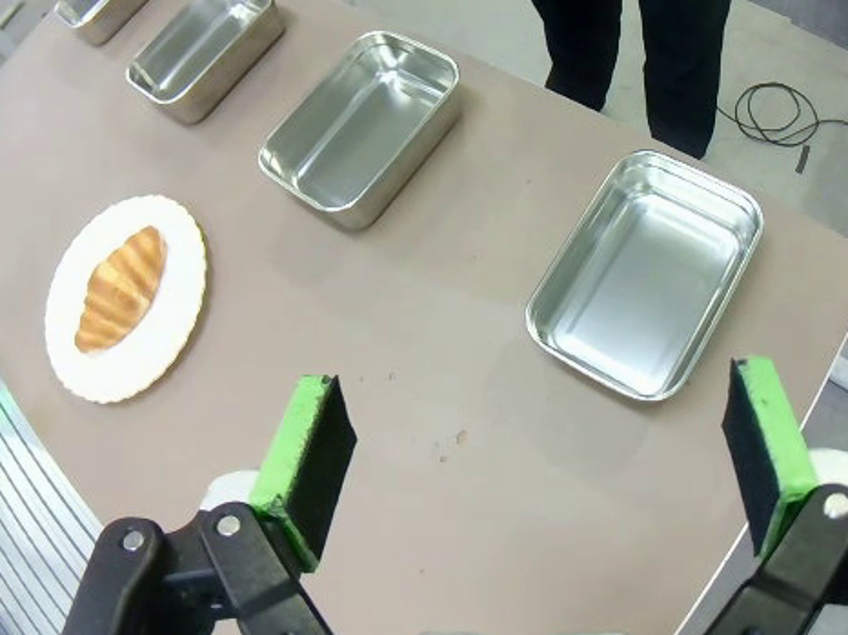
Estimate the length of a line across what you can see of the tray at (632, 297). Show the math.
Actual span ≈ 13.2 cm
Edge pixels: (572, 233), (721, 313)
Span in the image = √((721 - 572)² + (313 - 233)²) = 169 px
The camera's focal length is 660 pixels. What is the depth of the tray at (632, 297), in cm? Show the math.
Depth = focal length × actual span / span in the image = 660 × 13.2 / 169 = 51.6 cm
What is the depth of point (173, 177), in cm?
64.9
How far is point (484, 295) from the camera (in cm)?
54.2
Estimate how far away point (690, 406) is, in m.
0.481
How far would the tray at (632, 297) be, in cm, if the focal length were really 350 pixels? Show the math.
Depth = focal length × actual span / span in the image = 350 × 13.2 / 169 = 27.3 cm
